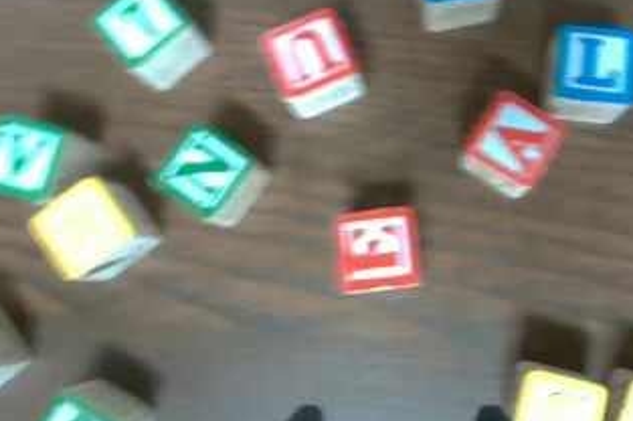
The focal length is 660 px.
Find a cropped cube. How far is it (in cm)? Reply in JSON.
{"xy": [96, 231], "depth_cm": 25.6}
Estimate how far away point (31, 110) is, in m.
0.29
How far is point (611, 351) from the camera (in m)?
0.27
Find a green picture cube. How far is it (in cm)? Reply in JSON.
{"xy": [213, 177], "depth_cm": 25.6}
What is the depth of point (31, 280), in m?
0.29
